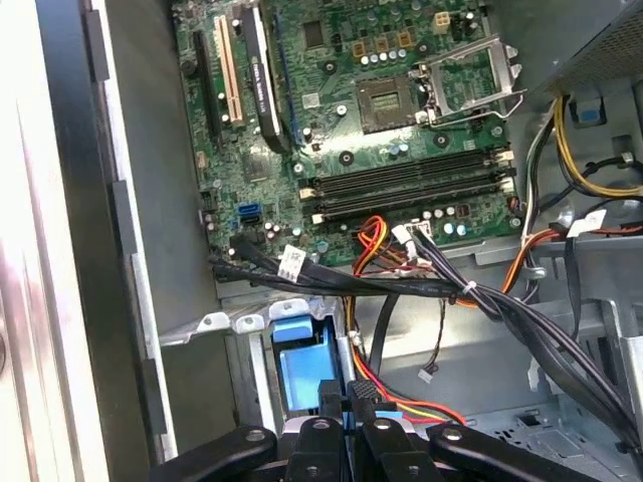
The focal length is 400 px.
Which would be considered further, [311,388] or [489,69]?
[489,69]

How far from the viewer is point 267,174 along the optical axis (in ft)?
1.042

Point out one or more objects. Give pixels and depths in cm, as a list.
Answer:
- green board (371, 110): 31.4 cm

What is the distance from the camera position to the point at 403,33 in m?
0.308

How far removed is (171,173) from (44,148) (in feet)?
0.548

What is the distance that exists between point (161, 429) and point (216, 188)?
19.8 cm

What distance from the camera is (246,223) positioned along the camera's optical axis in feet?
1.024

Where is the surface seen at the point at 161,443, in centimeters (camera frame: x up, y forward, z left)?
(-8.2, 16.4, 6.6)

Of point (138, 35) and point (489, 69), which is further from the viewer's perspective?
point (489, 69)

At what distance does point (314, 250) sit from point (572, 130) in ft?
0.741

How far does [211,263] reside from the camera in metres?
0.288

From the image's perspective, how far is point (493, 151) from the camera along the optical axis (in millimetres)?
294

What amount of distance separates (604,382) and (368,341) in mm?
162

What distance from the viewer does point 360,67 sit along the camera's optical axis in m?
0.317

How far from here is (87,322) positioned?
161mm

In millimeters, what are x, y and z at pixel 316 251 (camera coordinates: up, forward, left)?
(-5, 313, 2)

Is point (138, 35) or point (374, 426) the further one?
point (138, 35)

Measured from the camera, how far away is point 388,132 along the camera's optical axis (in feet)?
1.030
